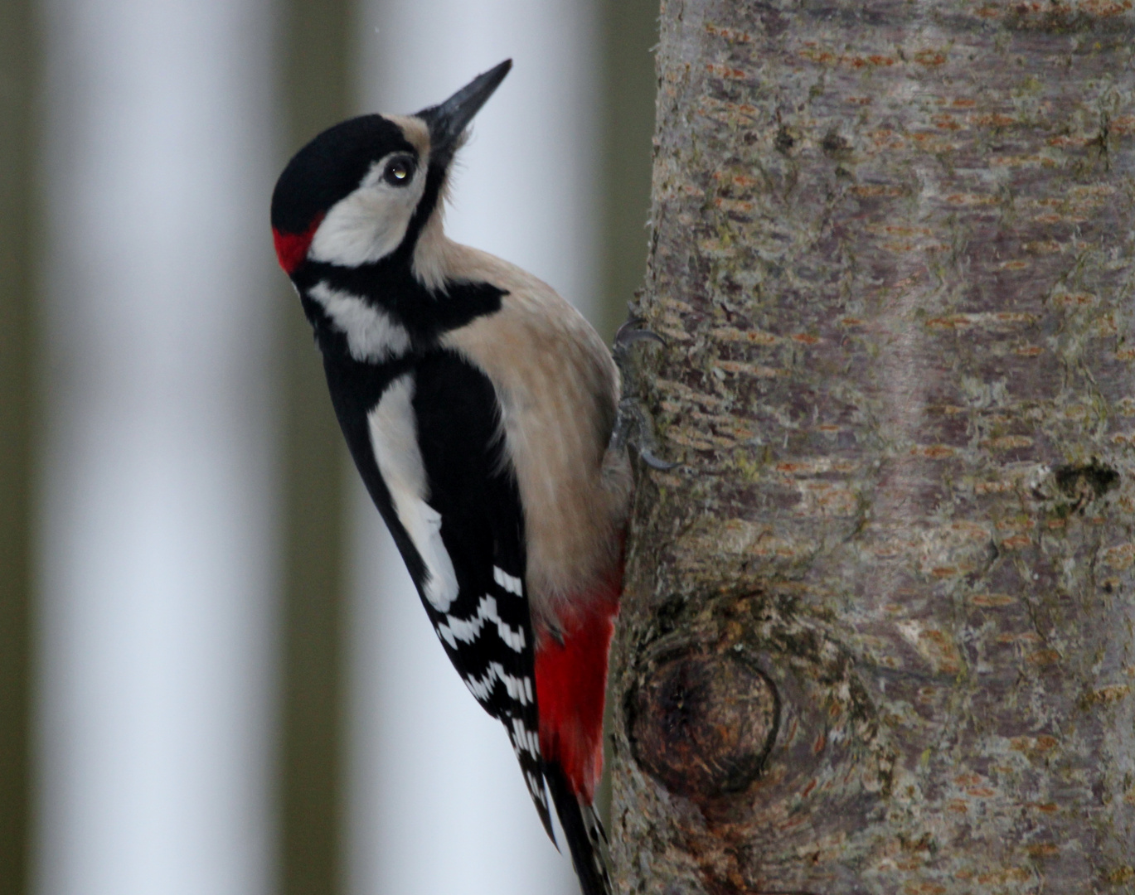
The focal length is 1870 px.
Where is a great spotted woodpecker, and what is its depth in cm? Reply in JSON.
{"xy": [470, 436], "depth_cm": 43.6}
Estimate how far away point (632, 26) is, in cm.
56.4
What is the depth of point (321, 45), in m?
0.567
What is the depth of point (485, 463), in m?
0.438
